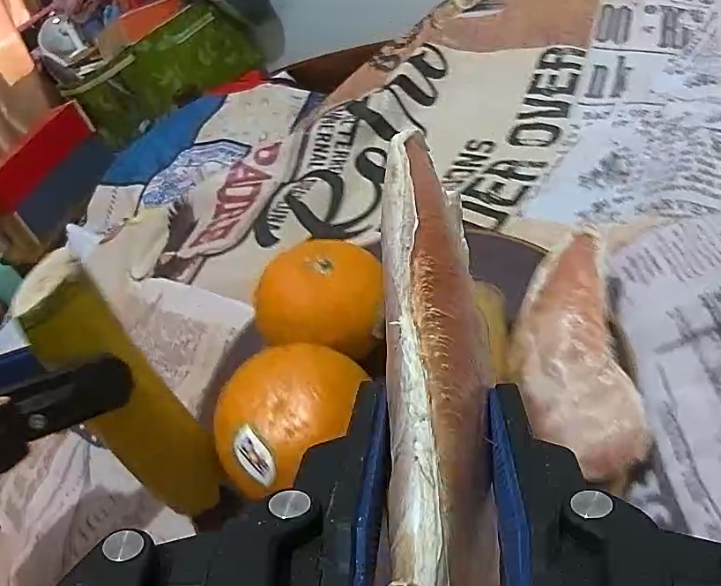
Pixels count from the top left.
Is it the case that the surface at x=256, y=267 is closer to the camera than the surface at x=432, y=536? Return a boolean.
False
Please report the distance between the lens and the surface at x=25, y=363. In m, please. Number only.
0.180
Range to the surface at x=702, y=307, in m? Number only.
0.191
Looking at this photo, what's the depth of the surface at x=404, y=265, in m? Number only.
0.129
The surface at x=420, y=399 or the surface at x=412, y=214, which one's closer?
surface at x=420, y=399
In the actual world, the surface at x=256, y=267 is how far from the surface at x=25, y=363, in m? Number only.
0.177
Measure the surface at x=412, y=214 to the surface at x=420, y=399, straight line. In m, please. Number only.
0.048
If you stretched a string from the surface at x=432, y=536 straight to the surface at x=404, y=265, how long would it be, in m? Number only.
0.063
